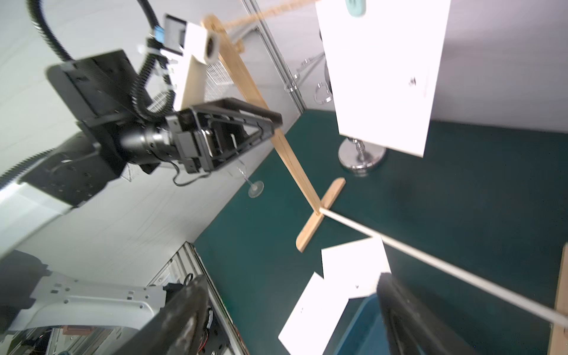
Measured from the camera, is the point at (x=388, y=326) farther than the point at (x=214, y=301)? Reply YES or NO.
NO
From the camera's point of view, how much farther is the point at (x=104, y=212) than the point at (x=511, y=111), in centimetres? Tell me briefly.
The point at (x=104, y=212) sits 13 centimeters further back.
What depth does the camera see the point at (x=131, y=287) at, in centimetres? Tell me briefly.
Close to 40 centimeters.
